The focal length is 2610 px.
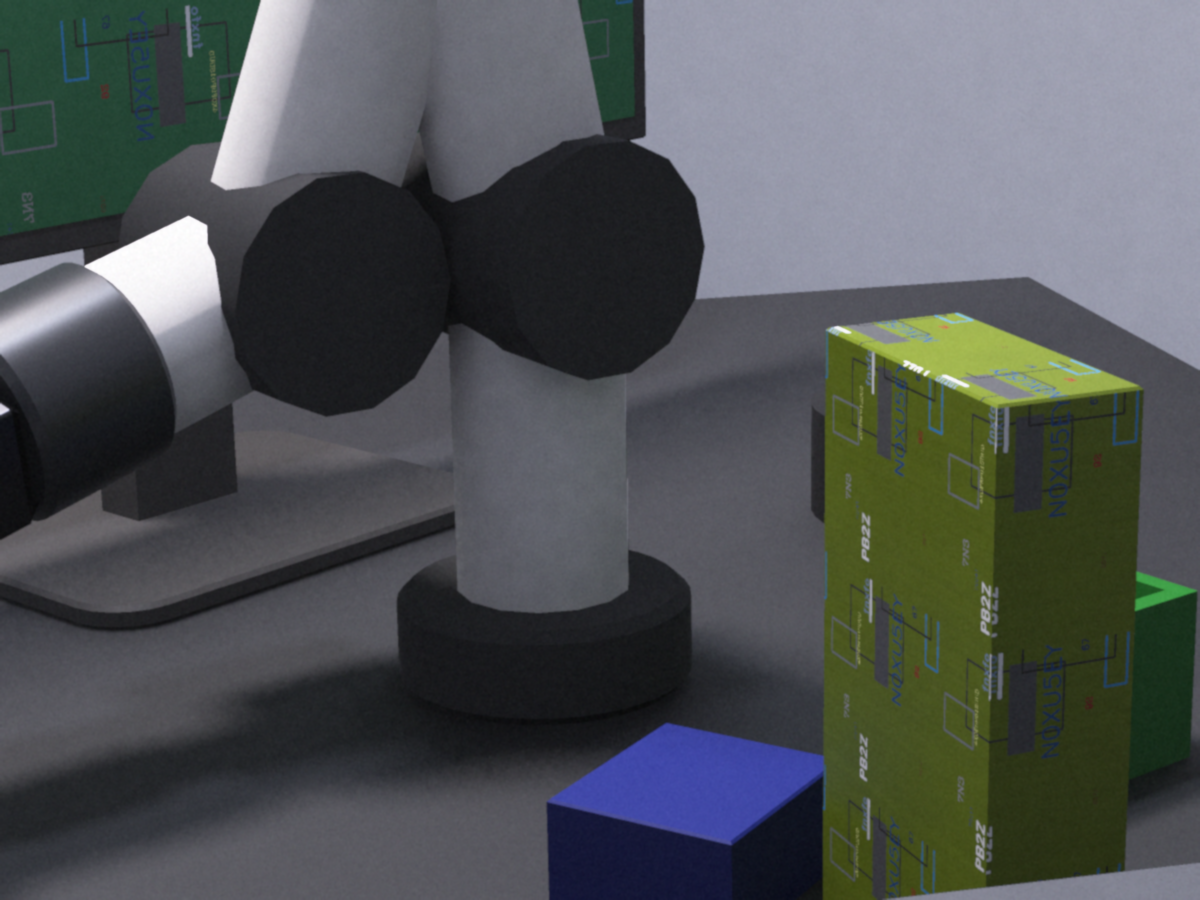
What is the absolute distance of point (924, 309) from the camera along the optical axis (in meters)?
1.51

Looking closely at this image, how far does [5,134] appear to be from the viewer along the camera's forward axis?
1016 mm

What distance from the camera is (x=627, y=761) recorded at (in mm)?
785

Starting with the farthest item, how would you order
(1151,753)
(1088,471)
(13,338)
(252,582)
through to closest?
(252,582)
(1151,753)
(13,338)
(1088,471)

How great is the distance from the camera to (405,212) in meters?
0.86

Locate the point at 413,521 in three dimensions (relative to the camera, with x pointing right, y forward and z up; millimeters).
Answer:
(-79, 1108, -30)

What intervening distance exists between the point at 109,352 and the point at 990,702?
0.31 m

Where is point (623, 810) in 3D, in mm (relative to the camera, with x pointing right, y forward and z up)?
(7, 751, -104)

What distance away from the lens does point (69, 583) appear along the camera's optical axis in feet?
3.39

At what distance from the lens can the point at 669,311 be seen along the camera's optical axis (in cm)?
89.5

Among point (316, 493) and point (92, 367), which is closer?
point (92, 367)

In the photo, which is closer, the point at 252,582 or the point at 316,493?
the point at 252,582

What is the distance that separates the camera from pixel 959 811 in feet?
2.20

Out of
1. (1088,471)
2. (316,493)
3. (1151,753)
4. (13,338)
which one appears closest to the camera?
(1088,471)

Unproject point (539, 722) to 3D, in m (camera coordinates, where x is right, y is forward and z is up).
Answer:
(-0.021, 0.905, -0.095)

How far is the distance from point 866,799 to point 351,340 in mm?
249

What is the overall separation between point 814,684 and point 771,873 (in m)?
0.19

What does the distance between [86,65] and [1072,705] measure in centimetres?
54.5

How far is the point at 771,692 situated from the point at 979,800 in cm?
27.6

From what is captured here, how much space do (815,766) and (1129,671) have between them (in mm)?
142

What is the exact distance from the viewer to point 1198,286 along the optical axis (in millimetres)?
4234

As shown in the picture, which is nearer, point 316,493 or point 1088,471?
point 1088,471

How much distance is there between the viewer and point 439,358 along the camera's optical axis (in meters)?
1.42
